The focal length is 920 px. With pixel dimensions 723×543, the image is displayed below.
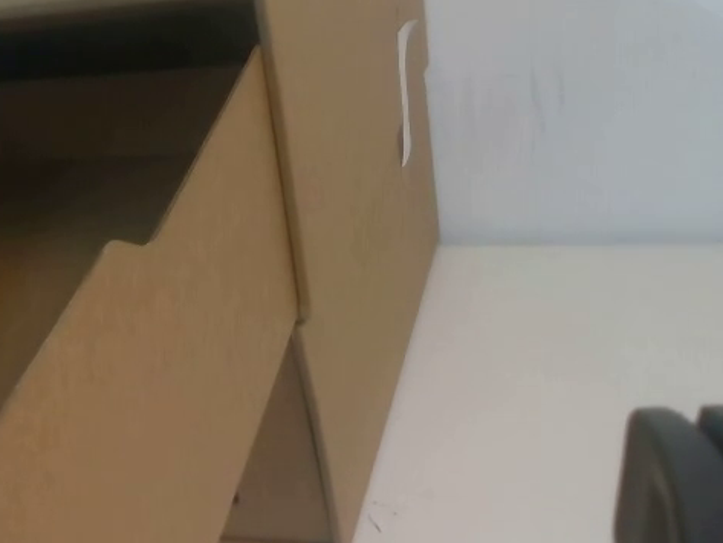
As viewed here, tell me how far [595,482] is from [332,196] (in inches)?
8.24

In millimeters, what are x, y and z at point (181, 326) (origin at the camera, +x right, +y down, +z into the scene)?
(-58, 18, 293)

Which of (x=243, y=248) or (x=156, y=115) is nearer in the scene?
(x=243, y=248)

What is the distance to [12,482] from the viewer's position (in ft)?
0.692

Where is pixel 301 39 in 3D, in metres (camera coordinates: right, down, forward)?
(-0.025, -0.096, 0.383)

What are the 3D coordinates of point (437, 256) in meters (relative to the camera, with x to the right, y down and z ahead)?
(0.060, -0.012, 0.732)

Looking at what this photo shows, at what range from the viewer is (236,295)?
1.101 feet

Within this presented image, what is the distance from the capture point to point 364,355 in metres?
0.499

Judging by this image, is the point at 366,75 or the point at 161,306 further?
the point at 366,75

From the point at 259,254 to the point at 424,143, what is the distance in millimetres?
335

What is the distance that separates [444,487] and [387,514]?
0.036 meters

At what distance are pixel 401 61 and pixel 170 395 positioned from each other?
347 mm

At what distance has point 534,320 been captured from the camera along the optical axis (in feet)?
2.081

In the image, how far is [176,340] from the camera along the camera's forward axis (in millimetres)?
290

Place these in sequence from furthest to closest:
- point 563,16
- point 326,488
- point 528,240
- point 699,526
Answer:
point 528,240
point 563,16
point 326,488
point 699,526

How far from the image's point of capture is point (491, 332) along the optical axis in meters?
0.628

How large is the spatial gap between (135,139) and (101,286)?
0.886 feet

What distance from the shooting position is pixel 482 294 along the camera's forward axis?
67.4 centimetres

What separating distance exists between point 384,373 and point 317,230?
0.536 feet

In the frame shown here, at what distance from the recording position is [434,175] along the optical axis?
71.7 centimetres

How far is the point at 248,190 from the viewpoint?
0.344 meters

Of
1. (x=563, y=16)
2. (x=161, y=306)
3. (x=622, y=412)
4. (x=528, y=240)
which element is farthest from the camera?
(x=528, y=240)

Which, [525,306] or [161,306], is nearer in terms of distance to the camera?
[161,306]
